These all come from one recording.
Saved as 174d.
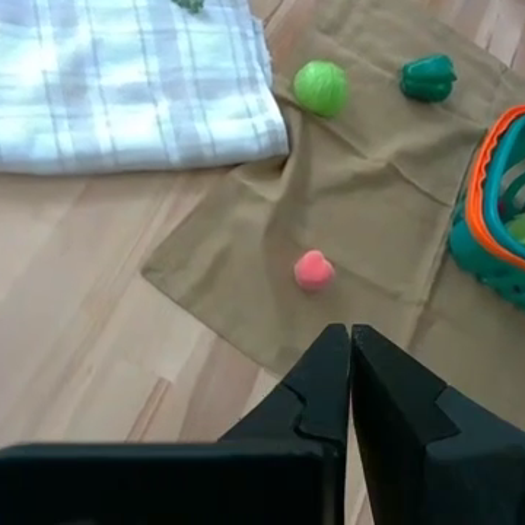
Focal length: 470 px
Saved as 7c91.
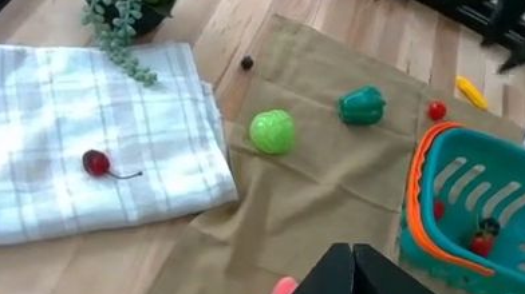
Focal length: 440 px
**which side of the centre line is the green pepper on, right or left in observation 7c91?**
right

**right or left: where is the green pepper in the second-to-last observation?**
right

